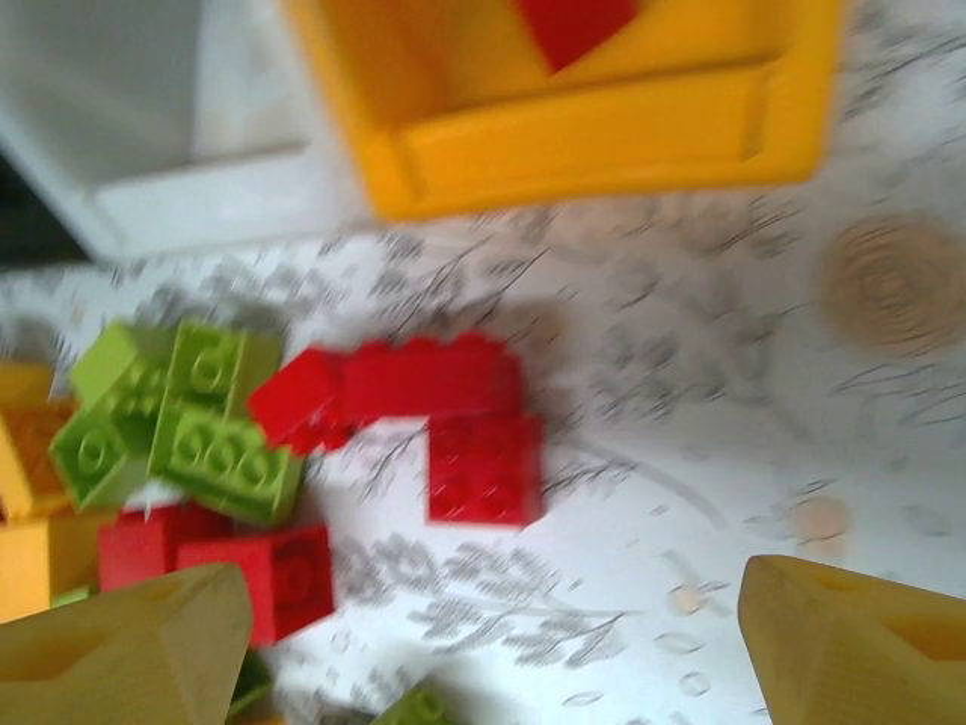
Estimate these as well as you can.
**Question:** If the light green brick @ (216, 459) and the orange-yellow brick @ (32, 491) swapped places, would the light green brick @ (216, 459) end up farther right in the picture?
**Answer:** no

**Question:** If you subtract the horizontal image position of the light green brick @ (216, 459) from that of the orange-yellow brick @ (32, 491), measured from the left edge, is the result positive?
**Answer:** no

**Question:** Which way does the red square lego @ (287, 565) travel if it's shoved outward, away from the photo's middle, left or right?
**Answer:** left

